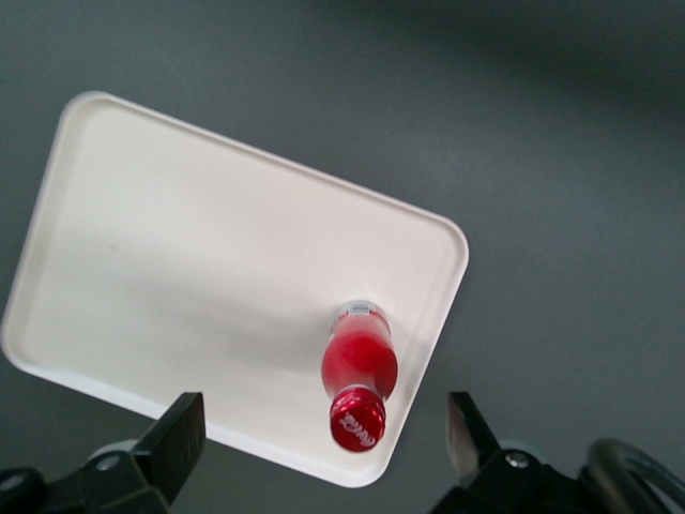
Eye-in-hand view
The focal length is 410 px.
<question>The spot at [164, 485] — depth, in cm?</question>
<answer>11.2</answer>
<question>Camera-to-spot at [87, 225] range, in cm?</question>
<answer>36.6</answer>
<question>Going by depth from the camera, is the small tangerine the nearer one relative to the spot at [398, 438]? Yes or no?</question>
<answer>small tangerine not visible</answer>
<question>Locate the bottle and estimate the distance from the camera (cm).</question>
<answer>[360, 375], 23.0 cm</answer>
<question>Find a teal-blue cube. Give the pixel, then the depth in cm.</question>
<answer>not found</answer>
